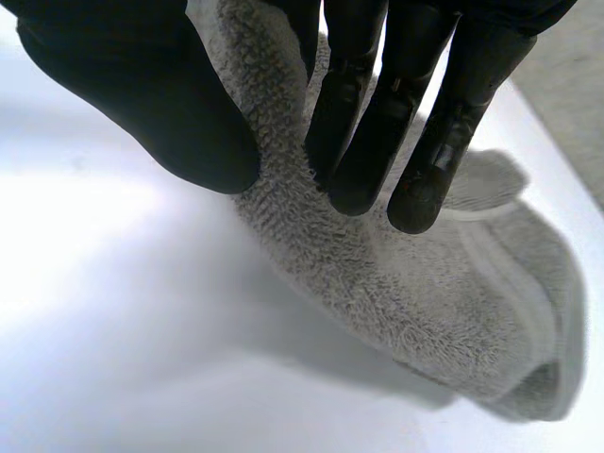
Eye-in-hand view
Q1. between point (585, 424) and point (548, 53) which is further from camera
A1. Point (548, 53)

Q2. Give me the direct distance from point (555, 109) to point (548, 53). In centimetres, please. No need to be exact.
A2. ~10 centimetres

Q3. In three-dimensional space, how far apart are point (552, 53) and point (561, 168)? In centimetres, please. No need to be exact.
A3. ~22 centimetres

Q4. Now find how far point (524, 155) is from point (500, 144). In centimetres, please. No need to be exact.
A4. ~5 centimetres

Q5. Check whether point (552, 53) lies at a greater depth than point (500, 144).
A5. Yes

